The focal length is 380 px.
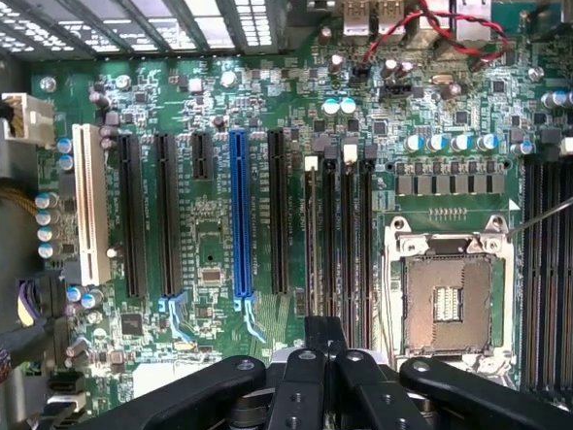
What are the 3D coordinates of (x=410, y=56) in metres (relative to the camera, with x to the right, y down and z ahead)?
(0.069, -0.088, 0.211)

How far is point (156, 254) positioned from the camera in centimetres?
21.9

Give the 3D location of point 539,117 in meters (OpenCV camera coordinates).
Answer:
(0.142, -0.055, 0.211)

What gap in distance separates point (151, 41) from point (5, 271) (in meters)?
0.142

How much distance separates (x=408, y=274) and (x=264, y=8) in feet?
0.505

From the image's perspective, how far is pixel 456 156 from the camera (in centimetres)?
21.3

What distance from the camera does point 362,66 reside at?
19.3 cm

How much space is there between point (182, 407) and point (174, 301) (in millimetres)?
126

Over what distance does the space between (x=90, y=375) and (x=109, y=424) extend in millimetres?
176

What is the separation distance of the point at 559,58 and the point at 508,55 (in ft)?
0.096

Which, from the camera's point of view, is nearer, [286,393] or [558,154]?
[286,393]

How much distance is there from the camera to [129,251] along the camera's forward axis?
0.698 feet

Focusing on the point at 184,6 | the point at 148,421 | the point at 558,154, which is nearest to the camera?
the point at 148,421

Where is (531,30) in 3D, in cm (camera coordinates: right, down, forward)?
(13.5, -10.1, 20.7)

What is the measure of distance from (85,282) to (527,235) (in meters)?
0.247

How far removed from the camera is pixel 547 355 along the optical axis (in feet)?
0.706

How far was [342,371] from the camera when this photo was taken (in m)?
0.106

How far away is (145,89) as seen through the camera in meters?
0.214

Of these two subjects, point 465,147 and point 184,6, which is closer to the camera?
point 184,6

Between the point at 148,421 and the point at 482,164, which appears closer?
the point at 148,421

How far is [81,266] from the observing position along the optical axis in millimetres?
205

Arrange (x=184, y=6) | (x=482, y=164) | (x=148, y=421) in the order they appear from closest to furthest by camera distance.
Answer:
(x=148, y=421), (x=184, y=6), (x=482, y=164)

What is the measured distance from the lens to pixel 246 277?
0.686 ft
